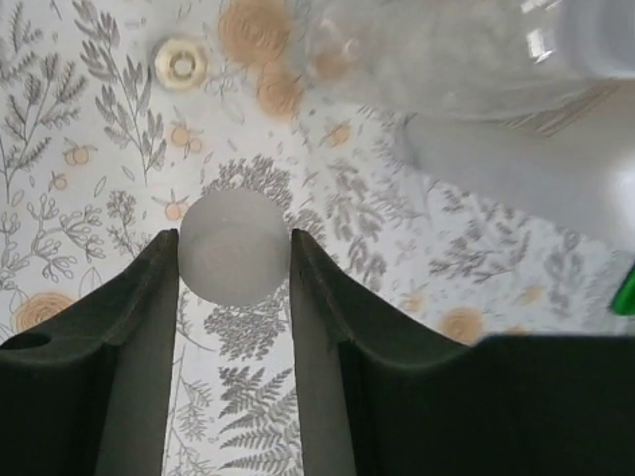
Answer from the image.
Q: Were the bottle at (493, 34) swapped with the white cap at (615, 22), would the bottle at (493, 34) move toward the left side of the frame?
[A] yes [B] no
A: [B] no
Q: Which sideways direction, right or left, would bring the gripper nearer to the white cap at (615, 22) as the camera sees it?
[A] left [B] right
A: [B] right
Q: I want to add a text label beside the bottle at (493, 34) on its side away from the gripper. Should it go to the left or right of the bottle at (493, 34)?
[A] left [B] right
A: [B] right
